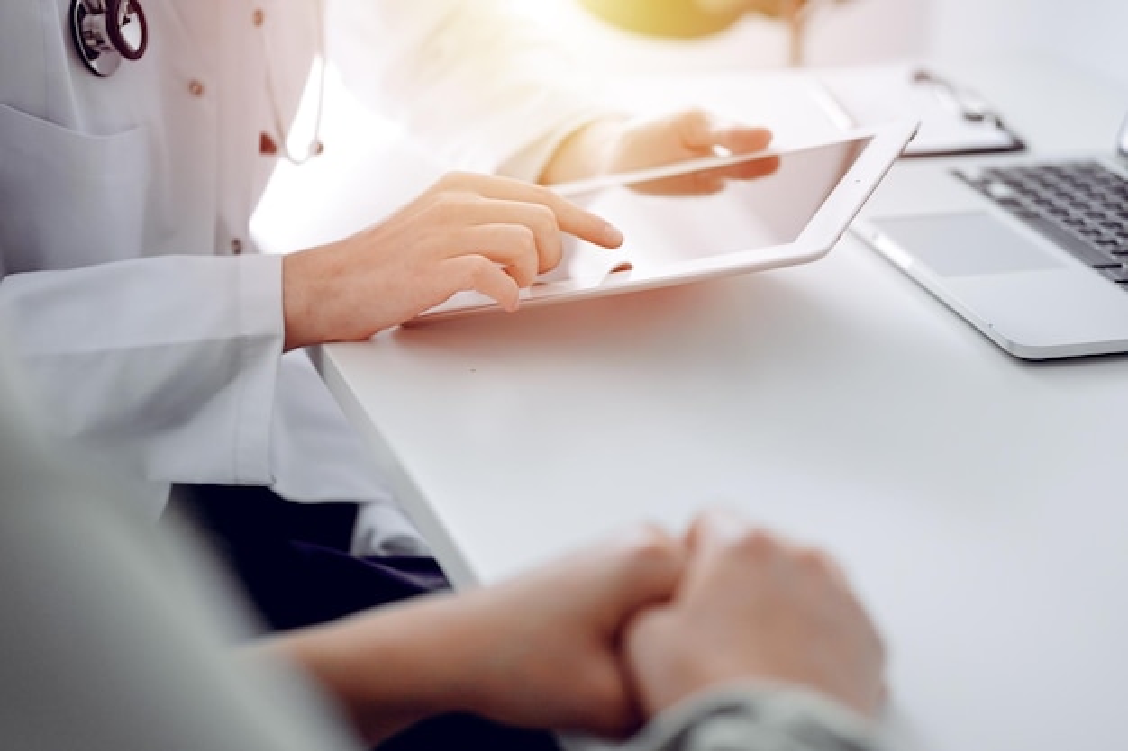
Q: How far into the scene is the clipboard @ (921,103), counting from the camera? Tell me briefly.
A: 132 centimetres.
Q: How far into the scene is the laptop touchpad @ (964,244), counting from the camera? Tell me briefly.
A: 109 centimetres.
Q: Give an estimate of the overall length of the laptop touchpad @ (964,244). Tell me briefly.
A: Looks like 10 centimetres.
